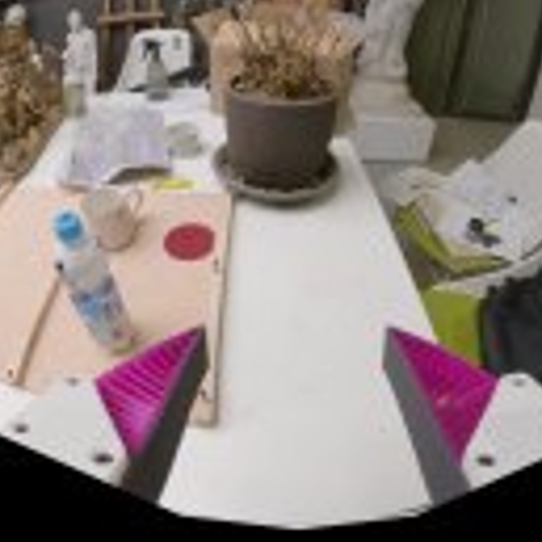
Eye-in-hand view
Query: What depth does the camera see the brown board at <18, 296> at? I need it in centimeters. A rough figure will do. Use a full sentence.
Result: In this image, the depth of the brown board at <18, 296> is roughly 50 cm.
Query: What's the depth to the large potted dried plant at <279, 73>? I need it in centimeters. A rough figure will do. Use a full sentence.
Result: Along the camera's viewing axis, the large potted dried plant at <279, 73> is 59 cm out.
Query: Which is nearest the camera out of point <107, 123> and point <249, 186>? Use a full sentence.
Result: Looking at point <107, 123> and point <249, 186>, what sits nearer the lens is point <249, 186>.
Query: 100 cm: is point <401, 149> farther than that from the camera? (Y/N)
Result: Y
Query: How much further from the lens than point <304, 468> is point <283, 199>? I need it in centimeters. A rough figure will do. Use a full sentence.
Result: The front-to-back separation from point <304, 468> back to point <283, 199> is 30 cm.
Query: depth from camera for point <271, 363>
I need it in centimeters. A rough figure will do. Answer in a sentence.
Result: The distance from the camera to point <271, 363> comes out to 47 cm.
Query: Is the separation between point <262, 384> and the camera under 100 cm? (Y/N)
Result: Y
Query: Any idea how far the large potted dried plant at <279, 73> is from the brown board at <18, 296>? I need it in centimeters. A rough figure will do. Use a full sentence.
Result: The distance of the large potted dried plant at <279, 73> from the brown board at <18, 296> is about 60 cm.
